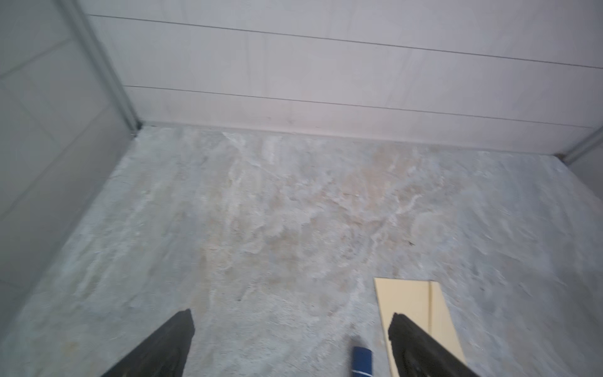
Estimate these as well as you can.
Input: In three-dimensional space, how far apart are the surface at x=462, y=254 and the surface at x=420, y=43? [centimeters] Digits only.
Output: 39.7
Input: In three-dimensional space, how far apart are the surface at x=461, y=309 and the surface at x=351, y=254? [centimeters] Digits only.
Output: 18.2
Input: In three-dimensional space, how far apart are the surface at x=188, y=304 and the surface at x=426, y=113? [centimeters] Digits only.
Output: 64.8
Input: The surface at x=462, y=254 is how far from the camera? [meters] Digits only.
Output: 0.388
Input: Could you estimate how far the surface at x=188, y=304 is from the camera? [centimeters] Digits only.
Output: 30.6
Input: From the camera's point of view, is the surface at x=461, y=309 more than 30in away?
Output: No.
